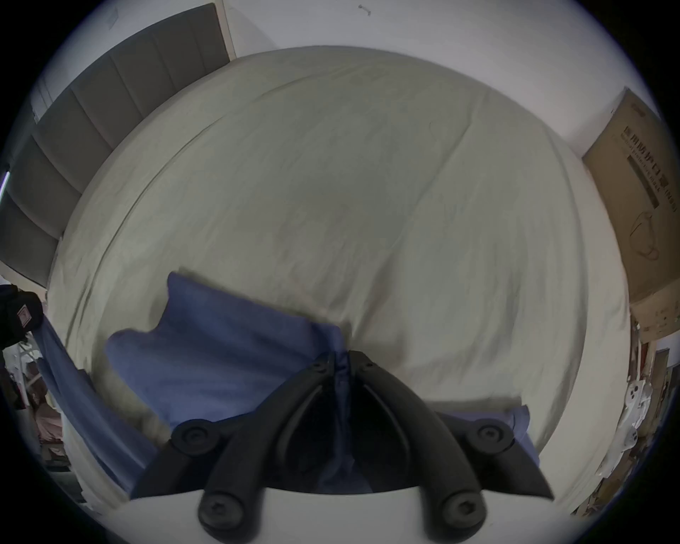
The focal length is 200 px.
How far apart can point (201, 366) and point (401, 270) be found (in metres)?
0.135

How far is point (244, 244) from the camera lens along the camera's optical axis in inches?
4.75

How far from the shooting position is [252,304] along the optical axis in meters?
0.108

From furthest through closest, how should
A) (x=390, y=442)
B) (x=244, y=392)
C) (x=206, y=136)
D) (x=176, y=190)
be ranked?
1. (x=206, y=136)
2. (x=176, y=190)
3. (x=244, y=392)
4. (x=390, y=442)

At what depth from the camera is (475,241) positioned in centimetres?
12.1

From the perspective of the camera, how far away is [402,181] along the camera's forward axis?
0.452ft

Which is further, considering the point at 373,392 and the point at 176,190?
the point at 176,190

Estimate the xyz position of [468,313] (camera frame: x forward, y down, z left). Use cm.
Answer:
(10.5, 2.5, -7.9)

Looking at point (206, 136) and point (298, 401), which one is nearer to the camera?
point (298, 401)

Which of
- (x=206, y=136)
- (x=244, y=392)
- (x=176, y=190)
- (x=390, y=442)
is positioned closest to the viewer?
(x=390, y=442)

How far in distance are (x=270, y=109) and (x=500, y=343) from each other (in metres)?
0.319

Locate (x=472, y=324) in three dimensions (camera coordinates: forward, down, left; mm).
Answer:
(103, 32, -81)

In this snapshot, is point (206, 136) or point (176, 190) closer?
point (176, 190)

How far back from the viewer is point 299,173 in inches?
5.52

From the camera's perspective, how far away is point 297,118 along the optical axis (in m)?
0.171

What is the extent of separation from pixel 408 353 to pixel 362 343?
2.6 cm

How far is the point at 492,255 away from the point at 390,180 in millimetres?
94

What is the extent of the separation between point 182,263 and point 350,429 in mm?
150

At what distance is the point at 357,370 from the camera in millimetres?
83

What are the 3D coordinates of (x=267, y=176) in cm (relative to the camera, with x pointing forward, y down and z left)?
(14.0, -7.6, 5.7)

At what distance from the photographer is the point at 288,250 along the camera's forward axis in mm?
119

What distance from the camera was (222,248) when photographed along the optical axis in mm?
120

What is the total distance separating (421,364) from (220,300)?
122mm
